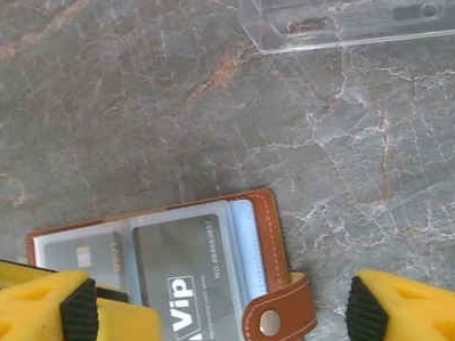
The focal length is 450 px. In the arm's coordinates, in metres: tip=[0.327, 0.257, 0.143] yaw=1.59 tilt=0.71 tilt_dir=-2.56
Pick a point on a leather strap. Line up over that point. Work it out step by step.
Leather strap: at (279, 317)
Where the gripper would land: (334, 230)
Gap right in the image ≈ -0.018 m
Gap up in the image ≈ -0.033 m
Image right, in the arm's axes = (cos(yaw), sin(yaw)) = (cos(1.59), sin(1.59)) = (-0.019, 1.000)
Image up, in the arm's axes = (-sin(yaw), cos(yaw)) = (-1.000, -0.019)
Move = gap right × image right + gap up × image up = -0.018 × (-0.019, 1.000) + (-0.033) × (-1.000, -0.019) = (0.033, -0.017) m
New position = tip + move = (0.327, 0.257) + (0.033, -0.017) = (0.360, 0.240) m
Distance to move = √(0.033² + (-0.017)²) = 0.037 m
Lined up already (within 0.02 m)? 0.037 ≥ 0.02, so no
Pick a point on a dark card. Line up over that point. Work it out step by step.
Dark card: at (184, 266)
Where the gripper would land: (334, 230)
Gap right in the image ≈ -0.072 m
Gap up in the image ≈ -0.019 m
Image right, in the arm's axes = (cos(yaw), sin(yaw)) = (cos(1.59), sin(1.59)) = (-0.019, 1.000)
Image up, in the arm's axes = (-sin(yaw), cos(yaw)) = (-1.000, -0.019)
Move = gap right × image right + gap up × image up = -0.072 × (-0.019, 1.000) + (-0.019) × (-1.000, -0.019) = (0.020, -0.072) m
New position = tip + move = (0.327, 0.257) + (0.020, -0.072) = (0.347, 0.185) m
Distance to move = √(0.020² + (-0.072)²) = 0.075 m
Lined up already (within 0.02 m)? 0.075 ≥ 0.02, so no
